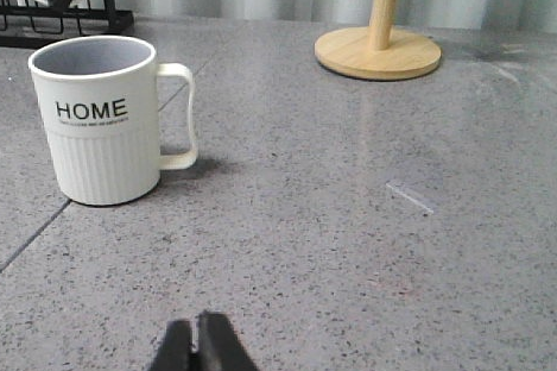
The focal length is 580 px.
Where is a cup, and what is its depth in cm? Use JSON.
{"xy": [94, 82], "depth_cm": 35.4}
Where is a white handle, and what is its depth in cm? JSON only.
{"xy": [168, 70], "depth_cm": 38.7}
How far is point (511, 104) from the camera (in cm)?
52.0
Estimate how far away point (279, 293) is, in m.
0.326
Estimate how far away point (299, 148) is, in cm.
46.9
